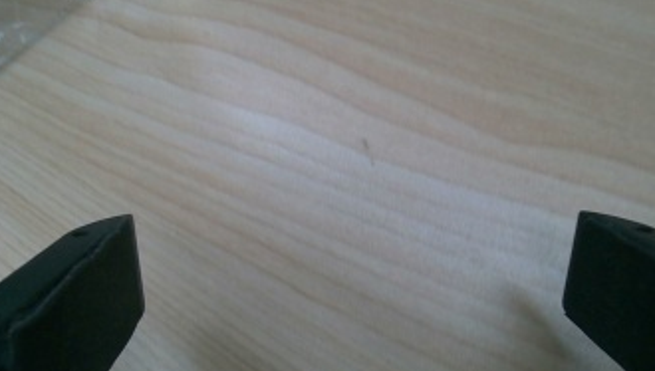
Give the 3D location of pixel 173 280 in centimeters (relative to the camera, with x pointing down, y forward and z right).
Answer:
(2.6, 11.4, -4.1)

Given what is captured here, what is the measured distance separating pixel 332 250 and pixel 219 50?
8.6 cm

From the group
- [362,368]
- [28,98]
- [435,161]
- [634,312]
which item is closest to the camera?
[634,312]

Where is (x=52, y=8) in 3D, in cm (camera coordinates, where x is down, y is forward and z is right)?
(-7.1, 17.0, -11.1)

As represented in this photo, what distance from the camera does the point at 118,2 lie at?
169 mm

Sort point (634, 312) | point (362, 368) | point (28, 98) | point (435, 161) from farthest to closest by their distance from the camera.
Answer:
point (28, 98) → point (435, 161) → point (362, 368) → point (634, 312)

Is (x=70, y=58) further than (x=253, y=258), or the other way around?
(x=70, y=58)

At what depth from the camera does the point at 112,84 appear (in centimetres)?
14.9

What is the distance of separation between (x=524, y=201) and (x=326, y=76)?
72mm

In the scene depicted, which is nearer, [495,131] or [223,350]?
[223,350]

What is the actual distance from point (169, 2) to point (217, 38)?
0.030m

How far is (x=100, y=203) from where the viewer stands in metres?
0.126

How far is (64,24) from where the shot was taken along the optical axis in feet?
0.542

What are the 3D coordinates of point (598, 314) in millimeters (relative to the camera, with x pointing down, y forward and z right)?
(24, 80, 50)

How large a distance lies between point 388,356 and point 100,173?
0.100 metres

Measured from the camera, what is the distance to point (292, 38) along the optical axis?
0.154m

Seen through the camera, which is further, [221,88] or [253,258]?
[221,88]

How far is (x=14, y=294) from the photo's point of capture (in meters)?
0.056

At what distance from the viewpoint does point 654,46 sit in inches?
5.57

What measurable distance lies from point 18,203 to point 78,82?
0.048 meters

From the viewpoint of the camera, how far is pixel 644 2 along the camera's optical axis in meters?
0.151

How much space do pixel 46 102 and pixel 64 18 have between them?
0.042 metres

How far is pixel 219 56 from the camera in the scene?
0.498 ft
